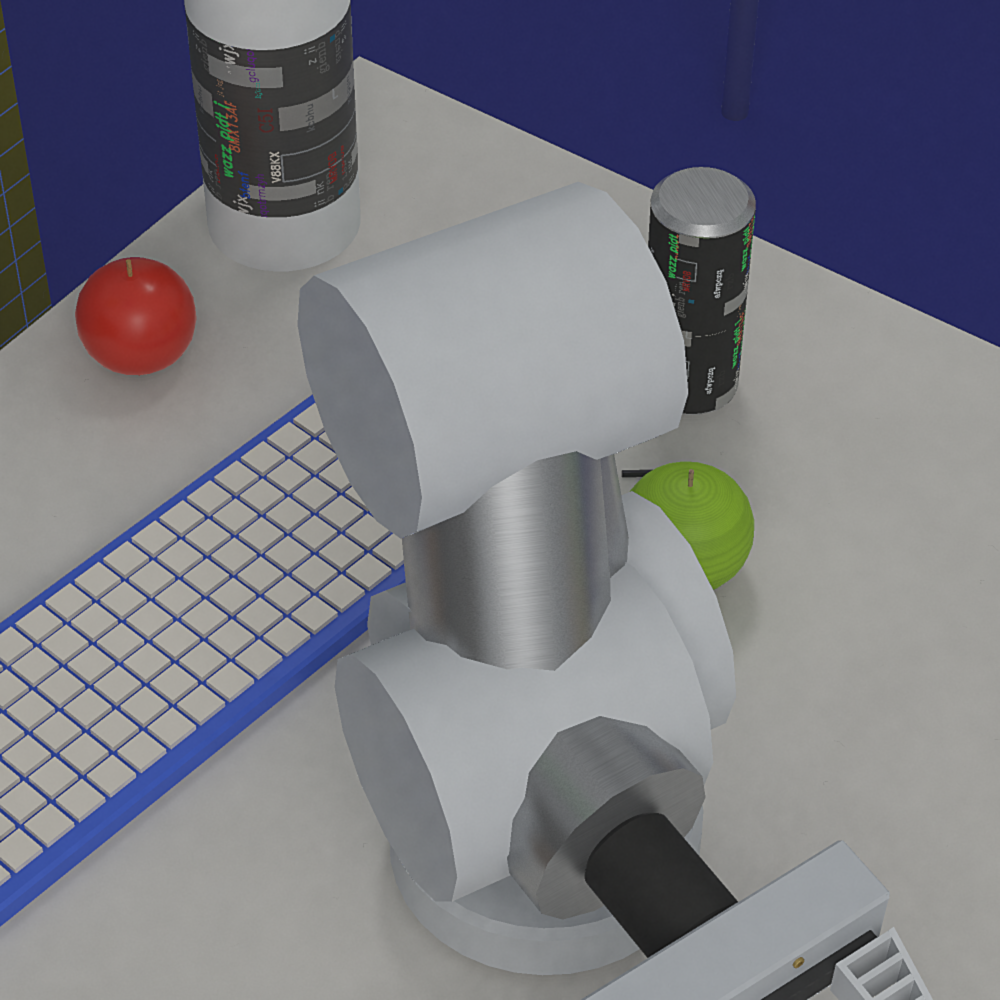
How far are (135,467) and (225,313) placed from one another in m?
0.124

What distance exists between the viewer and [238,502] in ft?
4.346

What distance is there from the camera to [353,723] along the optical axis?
107.8 centimetres

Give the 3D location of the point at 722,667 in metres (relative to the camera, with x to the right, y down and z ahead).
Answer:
(0.092, 0.069, 1.075)

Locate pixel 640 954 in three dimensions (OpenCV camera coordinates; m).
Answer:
(0.063, 0.203, 1.161)

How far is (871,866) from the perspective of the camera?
1194 millimetres

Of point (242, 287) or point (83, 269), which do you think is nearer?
point (242, 287)

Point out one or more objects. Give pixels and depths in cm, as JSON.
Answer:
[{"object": "keyboard", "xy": [177, 643], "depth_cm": 126.1}]

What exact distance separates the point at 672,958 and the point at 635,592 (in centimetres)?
15.4

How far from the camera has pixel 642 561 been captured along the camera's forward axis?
106.8 cm

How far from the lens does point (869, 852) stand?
1.199 m

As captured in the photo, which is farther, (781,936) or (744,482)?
(744,482)

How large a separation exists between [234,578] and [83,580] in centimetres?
7.4

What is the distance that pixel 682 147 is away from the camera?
2.643 metres

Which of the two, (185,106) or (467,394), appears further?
(185,106)

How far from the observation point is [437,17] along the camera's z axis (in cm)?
279.0

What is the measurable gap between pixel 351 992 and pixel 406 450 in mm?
291

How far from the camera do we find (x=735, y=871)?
46.92 inches
